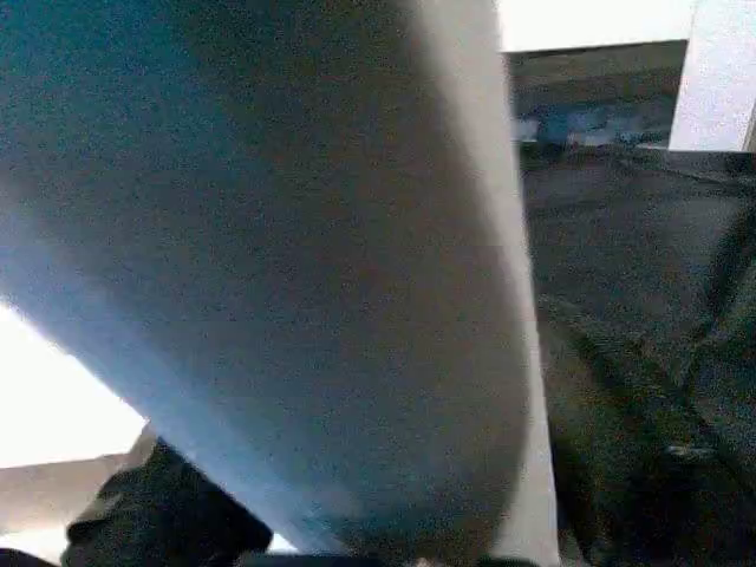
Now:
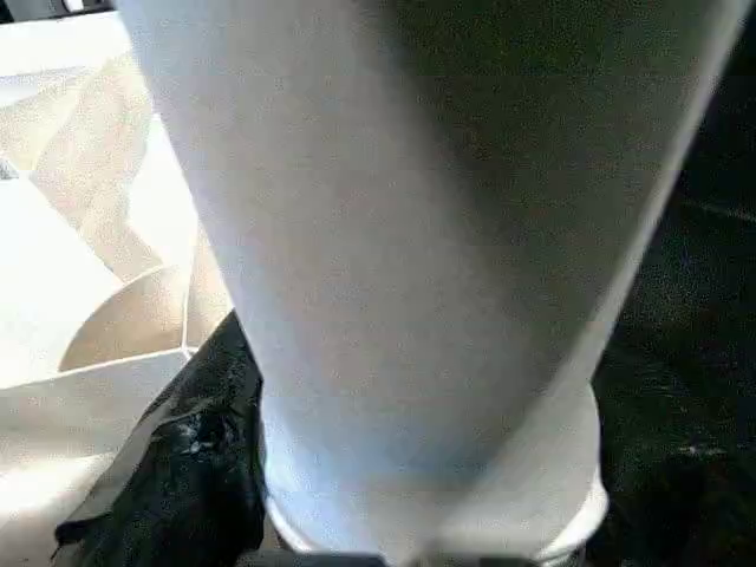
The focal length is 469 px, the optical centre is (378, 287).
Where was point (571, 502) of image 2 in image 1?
out of view
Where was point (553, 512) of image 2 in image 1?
out of view
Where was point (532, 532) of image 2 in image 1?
out of view
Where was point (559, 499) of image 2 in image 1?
out of view
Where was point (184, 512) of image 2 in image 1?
on the gripper
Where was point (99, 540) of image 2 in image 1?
on the gripper
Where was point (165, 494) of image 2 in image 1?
on the gripper
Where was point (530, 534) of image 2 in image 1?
out of view
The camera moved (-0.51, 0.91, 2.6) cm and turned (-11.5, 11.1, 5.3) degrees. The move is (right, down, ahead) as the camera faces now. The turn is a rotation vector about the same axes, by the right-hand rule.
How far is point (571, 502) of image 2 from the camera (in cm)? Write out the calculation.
Match in image 1: out of view, so can't triangulate
Estimated depth ~ 7.1 cm
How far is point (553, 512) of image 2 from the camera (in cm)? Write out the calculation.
Match in image 1: out of view, so can't triangulate
Estimated depth ~ 7.0 cm
